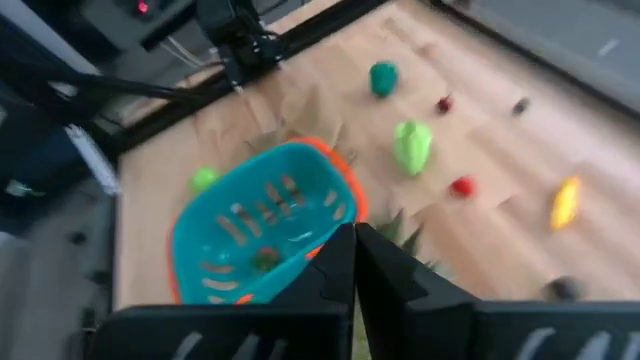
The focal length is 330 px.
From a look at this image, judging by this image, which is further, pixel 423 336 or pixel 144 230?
pixel 144 230

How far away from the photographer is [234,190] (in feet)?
1.403

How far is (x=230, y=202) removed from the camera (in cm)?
43.8

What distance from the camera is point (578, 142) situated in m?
0.394

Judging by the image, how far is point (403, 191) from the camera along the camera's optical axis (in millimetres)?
438

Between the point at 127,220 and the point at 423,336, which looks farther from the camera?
the point at 127,220

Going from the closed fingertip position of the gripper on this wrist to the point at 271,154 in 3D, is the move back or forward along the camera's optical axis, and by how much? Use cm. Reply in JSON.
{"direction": "forward", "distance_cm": 30.8}

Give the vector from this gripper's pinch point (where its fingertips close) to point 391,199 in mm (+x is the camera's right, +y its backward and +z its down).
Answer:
(78, -329, 6)

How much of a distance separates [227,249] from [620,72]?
584mm

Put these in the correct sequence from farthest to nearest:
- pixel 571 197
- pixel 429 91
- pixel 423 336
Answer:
1. pixel 429 91
2. pixel 571 197
3. pixel 423 336

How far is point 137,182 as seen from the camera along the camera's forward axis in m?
0.643

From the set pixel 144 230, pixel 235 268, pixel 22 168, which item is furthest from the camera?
pixel 22 168

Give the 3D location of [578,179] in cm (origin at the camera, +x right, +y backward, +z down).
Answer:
(29.2, -37.2, -0.2)

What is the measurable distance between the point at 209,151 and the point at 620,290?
616 mm

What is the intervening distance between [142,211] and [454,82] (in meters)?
0.586

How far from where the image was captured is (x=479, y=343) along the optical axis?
0.036 meters

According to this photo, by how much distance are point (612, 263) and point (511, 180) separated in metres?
0.127

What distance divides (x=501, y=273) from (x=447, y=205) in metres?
0.099

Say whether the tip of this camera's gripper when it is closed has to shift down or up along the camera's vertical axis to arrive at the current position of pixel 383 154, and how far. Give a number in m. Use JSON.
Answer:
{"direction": "up", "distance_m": 0.058}

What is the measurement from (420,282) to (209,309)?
0.044 m

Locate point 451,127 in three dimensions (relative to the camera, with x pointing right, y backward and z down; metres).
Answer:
(0.182, -0.470, -0.078)

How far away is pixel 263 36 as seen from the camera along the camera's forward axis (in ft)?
2.268

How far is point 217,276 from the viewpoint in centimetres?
43.2

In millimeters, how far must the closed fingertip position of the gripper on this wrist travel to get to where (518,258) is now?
317

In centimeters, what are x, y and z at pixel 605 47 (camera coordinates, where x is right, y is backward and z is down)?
(41.4, -47.6, -19.8)

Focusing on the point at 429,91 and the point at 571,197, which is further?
the point at 429,91

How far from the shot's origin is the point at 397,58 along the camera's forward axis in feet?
1.939
